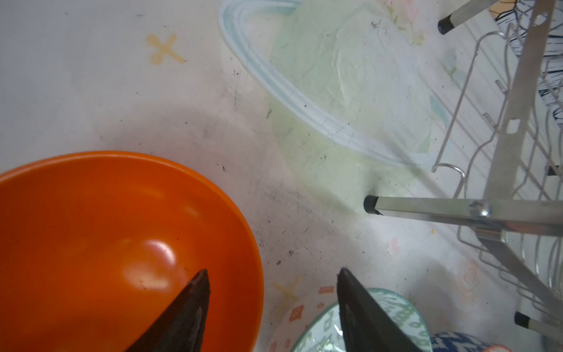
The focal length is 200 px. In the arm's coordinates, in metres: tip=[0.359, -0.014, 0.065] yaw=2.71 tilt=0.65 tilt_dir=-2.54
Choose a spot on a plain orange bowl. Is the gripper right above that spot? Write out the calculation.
Plain orange bowl: at (107, 243)
Where the gripper would land: (246, 250)
Error right in the image ≈ -0.079 m
Error up in the image ≈ 0.014 m
Image right, in the arm's axes = (cos(yaw), sin(yaw)) = (cos(2.71), sin(2.71)) = (-0.908, 0.418)
Image up, in the arm's axes = (-sin(yaw), cos(yaw)) = (-0.418, -0.908)
Move = error right × image right + error up × image up = -0.079 × (-0.908, 0.418) + 0.014 × (-0.418, -0.908) = (0.066, -0.046) m
New position = tip + move = (0.359, -0.014) + (0.066, -0.046) = (0.425, -0.060) m
Length of the move = √(0.066² + (-0.046)²) = 0.080 m
Lined up (within 0.02 m)? 0.080 ≥ 0.02, so no
